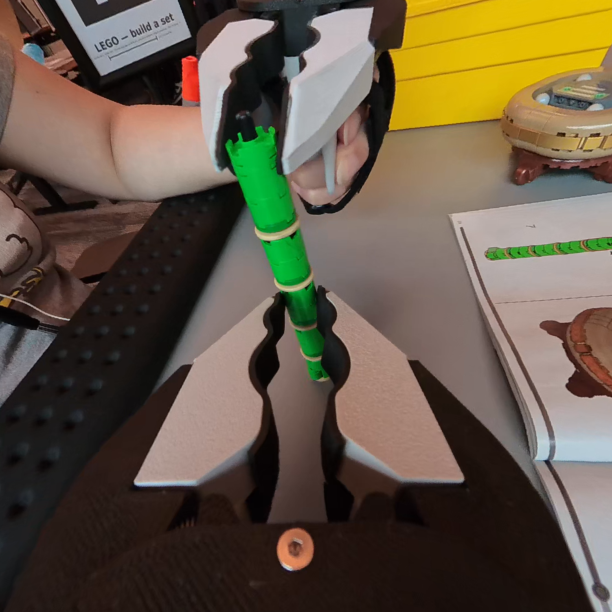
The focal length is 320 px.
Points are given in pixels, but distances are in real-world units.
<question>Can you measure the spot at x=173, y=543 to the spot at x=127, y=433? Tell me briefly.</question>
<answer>Best guess: 3.2 cm.</answer>
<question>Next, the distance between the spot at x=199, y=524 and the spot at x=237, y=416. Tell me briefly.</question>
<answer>Straight line: 2.5 cm.</answer>
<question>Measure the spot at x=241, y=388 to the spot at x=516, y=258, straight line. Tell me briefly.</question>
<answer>The distance is about 21.9 cm.</answer>
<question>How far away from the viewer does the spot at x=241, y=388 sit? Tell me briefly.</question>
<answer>It's about 8.5 cm away.</answer>
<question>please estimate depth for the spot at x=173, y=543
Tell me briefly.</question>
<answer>Approximately 4.8 cm.</answer>
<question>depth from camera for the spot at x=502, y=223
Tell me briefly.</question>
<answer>24.9 cm, roughly.</answer>
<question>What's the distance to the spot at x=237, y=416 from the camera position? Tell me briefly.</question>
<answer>It's about 7.6 cm away.</answer>
